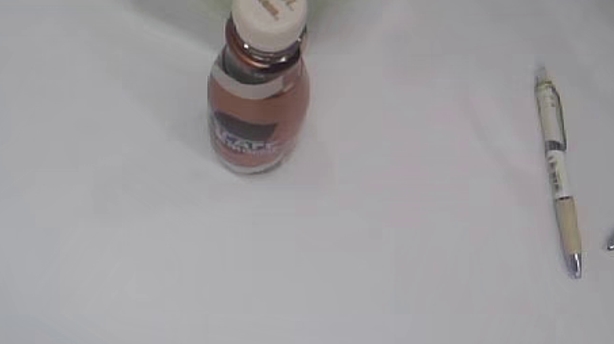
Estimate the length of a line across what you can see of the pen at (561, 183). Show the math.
True size ≈ 15.2 cm
Edge pixels: (543, 66), (577, 277)
Size in pixels = √((577 − 543)² + (277 − 66)²) = 214 px
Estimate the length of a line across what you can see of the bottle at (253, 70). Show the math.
True size ≈ 5.0 cm
Edge pixels: (212, 70), (305, 70)
Size in pixels = 305 − 212 = 93 px
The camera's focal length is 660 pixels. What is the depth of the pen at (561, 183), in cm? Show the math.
Depth = focal length × true size / size in pixels = 660 × 15.2 / 214 = 46.9 cm
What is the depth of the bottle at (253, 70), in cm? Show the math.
Depth = focal length × true size / size in pixels = 660 × 5.0 / 93 = 35.5 cm
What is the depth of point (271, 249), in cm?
43.6
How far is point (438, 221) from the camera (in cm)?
45.1
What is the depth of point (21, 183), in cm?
42.5
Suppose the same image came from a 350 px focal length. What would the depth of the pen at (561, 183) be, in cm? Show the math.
Depth = focal length × true size / size in pixels = 350 × 15.2 / 214 = 24.9 cm
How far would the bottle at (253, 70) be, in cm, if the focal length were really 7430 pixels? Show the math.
Depth = focal length × true size / size in pixels = 7430 × 5.0 / 93 = 399.5 cm
